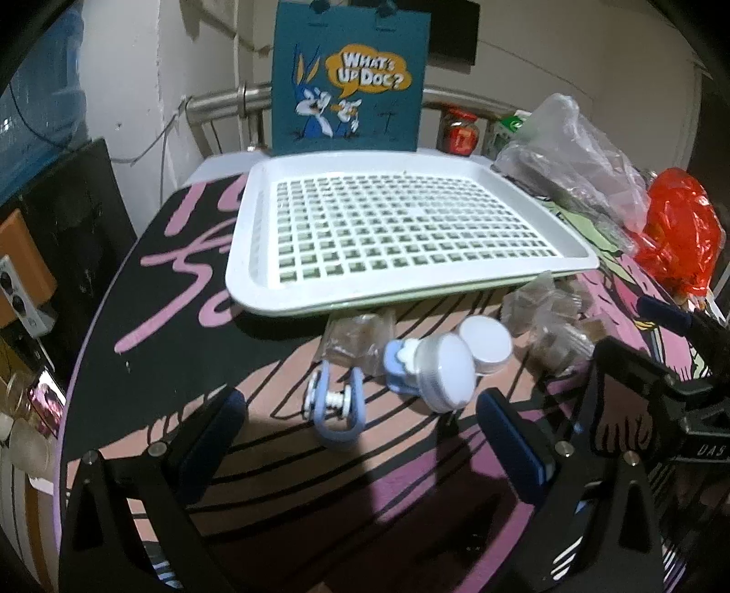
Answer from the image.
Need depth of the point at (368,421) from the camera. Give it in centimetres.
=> 13.0
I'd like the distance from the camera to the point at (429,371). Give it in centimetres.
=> 11.9
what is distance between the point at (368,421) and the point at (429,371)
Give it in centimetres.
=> 4.0
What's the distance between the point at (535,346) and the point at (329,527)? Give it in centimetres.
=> 15.0
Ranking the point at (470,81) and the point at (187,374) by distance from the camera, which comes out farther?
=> point at (470,81)
